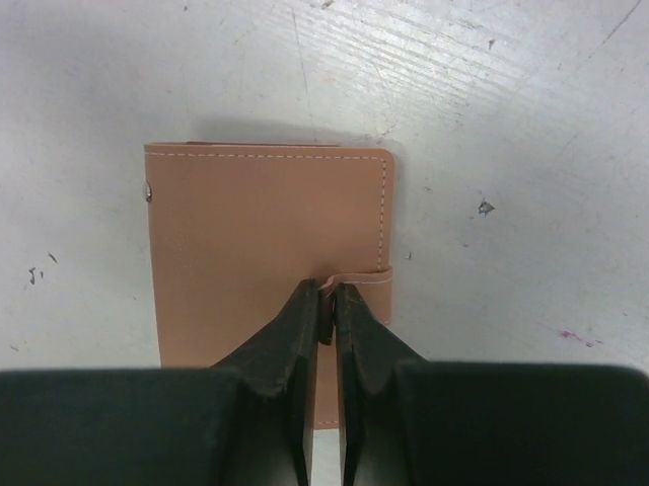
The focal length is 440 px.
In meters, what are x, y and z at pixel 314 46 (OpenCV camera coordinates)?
(-0.003, -0.067, 0.149)

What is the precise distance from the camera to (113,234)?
0.191 m

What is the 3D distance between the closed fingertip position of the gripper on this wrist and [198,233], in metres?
0.050

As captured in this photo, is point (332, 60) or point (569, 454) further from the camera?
point (332, 60)

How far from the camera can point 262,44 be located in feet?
0.505

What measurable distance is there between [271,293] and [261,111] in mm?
65

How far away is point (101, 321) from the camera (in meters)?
0.204

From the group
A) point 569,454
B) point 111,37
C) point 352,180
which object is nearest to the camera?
point 569,454

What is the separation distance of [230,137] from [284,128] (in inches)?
0.85

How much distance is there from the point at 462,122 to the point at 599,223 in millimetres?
55

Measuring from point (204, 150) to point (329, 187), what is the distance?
43mm

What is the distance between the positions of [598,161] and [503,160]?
0.094ft

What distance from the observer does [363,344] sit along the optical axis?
0.301ft

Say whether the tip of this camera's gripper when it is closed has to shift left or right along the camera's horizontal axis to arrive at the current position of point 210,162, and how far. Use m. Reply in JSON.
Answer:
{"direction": "left", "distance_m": 0.040}

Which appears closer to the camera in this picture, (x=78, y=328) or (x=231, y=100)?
(x=231, y=100)

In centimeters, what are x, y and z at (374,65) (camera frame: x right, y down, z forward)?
(1.7, -5.9, 14.5)

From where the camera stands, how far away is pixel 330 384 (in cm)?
15.6

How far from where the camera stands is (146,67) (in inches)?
6.61

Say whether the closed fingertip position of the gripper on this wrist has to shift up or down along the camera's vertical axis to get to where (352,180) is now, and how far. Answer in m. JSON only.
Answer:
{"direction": "up", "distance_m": 0.039}

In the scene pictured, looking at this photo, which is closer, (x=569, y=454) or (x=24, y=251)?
(x=569, y=454)

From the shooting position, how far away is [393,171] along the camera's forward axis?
0.479ft

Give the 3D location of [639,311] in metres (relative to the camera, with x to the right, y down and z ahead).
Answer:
(0.104, 0.023, 0.141)

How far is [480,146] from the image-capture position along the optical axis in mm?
142

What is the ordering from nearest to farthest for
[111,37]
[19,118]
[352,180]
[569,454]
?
[569,454] → [352,180] → [111,37] → [19,118]

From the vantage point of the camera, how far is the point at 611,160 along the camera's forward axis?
0.133 metres

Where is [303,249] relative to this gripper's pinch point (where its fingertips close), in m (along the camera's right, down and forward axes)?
(-0.009, -0.016, 0.001)

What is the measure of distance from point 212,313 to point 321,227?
0.049 m
